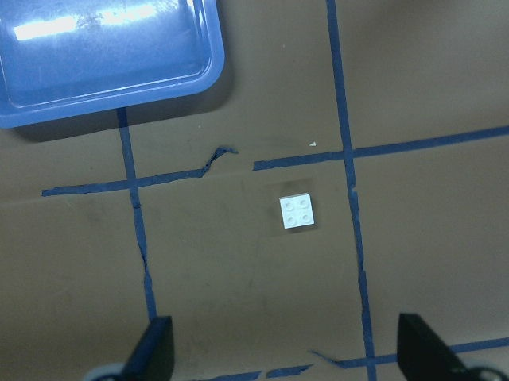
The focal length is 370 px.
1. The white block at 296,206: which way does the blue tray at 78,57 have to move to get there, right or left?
right
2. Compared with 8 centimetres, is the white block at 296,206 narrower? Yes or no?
Yes
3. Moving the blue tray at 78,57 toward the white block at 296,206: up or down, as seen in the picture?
down
